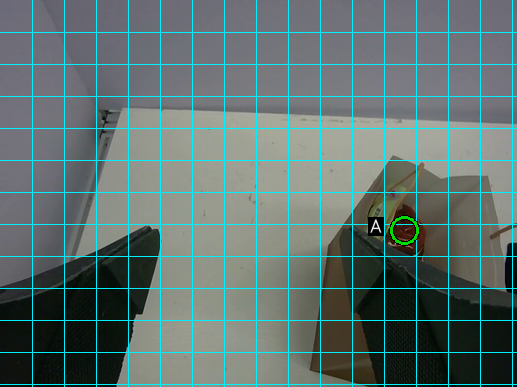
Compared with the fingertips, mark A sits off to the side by 162 mm to the right.
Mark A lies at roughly 340 mm from the camera.
